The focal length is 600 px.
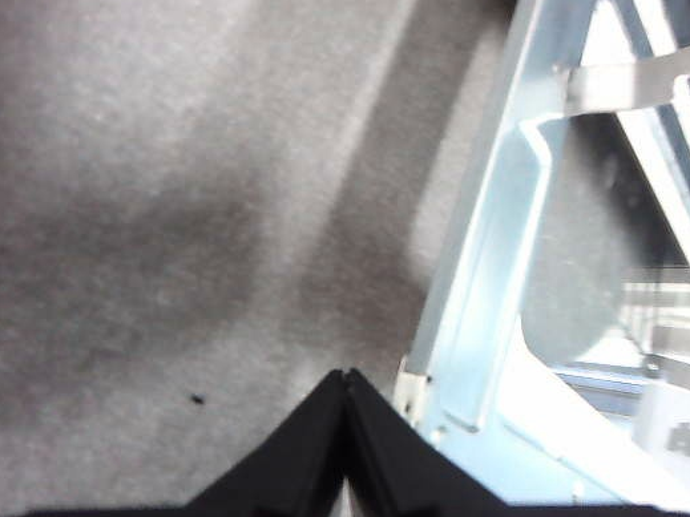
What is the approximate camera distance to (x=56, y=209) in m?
0.111

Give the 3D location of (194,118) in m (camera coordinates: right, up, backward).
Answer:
(-0.032, 0.030, -0.130)

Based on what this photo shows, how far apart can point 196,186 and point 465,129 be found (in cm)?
10.7

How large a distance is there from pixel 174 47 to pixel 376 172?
0.067m

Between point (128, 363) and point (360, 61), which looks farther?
point (360, 61)

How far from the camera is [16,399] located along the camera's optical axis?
0.350 feet

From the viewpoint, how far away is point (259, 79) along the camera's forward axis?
142mm

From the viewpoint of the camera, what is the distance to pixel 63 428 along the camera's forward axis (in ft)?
0.369

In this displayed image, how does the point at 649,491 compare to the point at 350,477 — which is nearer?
the point at 350,477

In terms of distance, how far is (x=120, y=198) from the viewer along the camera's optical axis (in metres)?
0.119

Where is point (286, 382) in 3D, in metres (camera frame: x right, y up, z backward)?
(-0.015, -0.031, -0.151)

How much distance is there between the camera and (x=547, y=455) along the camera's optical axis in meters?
0.165

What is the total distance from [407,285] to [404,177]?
3.3cm

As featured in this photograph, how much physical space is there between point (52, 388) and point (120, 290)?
22 millimetres

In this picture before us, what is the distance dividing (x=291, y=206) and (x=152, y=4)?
0.054 meters

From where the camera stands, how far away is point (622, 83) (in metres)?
0.177

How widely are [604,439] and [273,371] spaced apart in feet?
0.408

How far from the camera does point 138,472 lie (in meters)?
0.124

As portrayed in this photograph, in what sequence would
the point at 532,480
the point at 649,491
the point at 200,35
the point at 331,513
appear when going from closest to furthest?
the point at 331,513
the point at 200,35
the point at 532,480
the point at 649,491

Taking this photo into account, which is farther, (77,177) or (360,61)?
(360,61)

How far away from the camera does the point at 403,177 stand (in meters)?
0.181

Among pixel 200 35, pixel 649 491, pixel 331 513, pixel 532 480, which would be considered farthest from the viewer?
pixel 649 491

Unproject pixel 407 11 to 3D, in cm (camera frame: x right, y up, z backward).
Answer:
(1.8, 7.3, -17.9)
